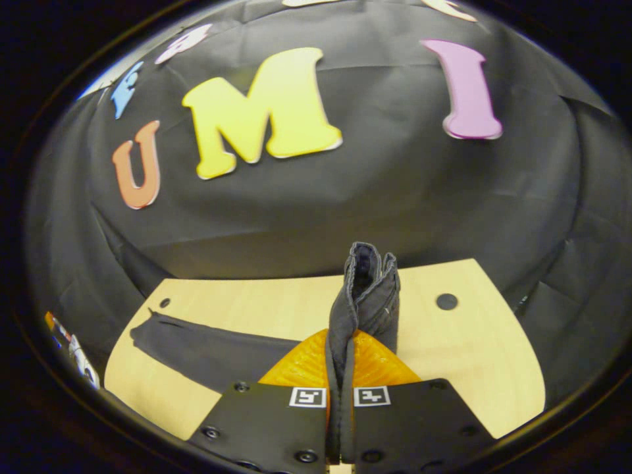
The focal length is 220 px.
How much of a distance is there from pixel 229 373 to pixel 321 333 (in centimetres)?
33.6

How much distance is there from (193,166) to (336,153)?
1.195 feet

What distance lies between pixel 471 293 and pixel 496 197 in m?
0.290

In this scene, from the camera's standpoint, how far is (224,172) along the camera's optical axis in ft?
1.461

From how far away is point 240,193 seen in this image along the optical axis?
18.37 inches

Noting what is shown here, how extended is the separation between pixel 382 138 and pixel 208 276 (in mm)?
707

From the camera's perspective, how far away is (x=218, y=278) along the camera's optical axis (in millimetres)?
666

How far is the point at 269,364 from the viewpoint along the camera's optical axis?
0.323 m

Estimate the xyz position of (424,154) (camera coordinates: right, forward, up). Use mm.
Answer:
(220, 361, 198)

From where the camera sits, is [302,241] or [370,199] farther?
[302,241]

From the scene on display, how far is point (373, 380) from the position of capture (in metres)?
0.073

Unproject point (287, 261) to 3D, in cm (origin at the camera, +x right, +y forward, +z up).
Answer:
(-8.0, 57.1, -7.7)

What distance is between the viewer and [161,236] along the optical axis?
0.567 meters

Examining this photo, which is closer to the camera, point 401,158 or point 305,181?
point 401,158

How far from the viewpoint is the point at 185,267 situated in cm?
64.5

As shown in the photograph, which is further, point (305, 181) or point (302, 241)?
point (302, 241)

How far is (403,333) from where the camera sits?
340mm
